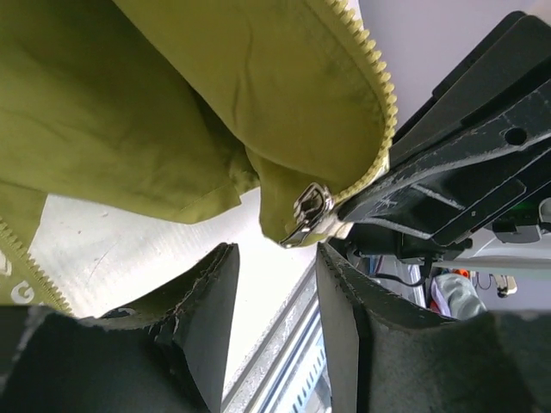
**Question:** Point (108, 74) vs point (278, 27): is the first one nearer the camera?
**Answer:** No.

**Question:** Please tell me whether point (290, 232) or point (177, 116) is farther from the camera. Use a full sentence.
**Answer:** Of point (290, 232) and point (177, 116), the one sitting further away is point (177, 116).

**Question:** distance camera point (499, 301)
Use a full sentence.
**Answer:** Relative to the camera, point (499, 301) sits at a depth of 58.0 inches.

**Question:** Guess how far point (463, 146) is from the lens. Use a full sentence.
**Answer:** The picture puts point (463, 146) at a depth of 5.6 inches.

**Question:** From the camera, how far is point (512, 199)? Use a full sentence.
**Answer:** The depth of point (512, 199) is 6.5 inches.

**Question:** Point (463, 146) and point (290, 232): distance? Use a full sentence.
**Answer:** Between point (463, 146) and point (290, 232), the distance is 3.2 inches.

